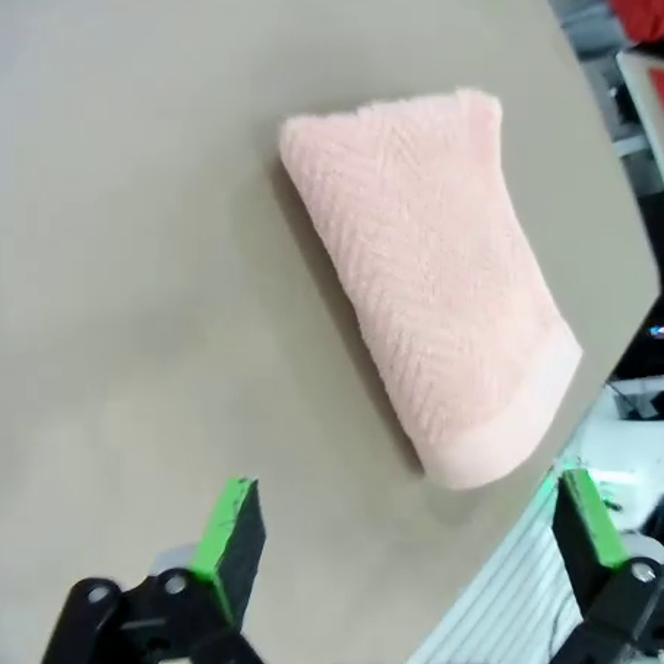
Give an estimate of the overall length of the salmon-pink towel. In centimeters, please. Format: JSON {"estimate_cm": 25.3}
